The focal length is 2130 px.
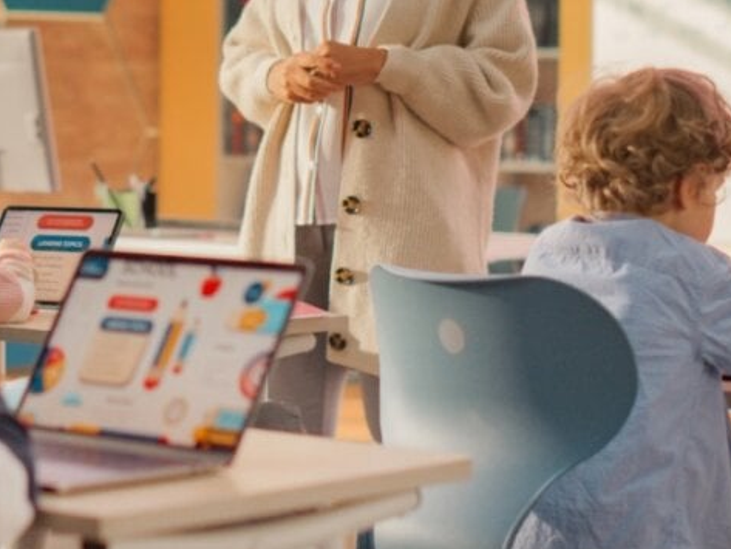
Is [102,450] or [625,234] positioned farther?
[625,234]

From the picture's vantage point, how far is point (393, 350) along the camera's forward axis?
106 inches

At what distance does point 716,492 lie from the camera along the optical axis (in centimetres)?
262

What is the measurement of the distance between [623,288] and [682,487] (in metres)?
0.25

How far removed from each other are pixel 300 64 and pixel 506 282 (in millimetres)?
1028

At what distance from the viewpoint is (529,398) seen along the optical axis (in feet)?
8.24

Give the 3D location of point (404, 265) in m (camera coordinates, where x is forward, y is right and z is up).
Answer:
(3.47, 0.06, 0.02)

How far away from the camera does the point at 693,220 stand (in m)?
2.73

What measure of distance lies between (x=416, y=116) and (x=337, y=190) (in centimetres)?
18

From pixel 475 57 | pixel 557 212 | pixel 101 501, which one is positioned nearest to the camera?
pixel 101 501

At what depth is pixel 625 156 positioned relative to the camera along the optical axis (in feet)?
8.82

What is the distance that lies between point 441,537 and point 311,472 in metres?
0.60

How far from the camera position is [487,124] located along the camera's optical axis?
346 centimetres

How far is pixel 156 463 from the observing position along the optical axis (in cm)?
202

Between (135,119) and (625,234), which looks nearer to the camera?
(625,234)

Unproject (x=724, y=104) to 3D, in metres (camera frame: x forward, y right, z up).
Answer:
(2.72, 0.45, 0.22)

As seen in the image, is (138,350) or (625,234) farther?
(625,234)

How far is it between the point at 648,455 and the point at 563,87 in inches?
178

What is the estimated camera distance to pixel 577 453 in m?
2.48

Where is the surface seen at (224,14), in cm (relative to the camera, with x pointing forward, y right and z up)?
(798, -53, 98)

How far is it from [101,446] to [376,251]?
1.41 m

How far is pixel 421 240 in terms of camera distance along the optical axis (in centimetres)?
347

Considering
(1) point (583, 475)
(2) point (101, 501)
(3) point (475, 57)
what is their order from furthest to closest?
(3) point (475, 57) > (1) point (583, 475) > (2) point (101, 501)
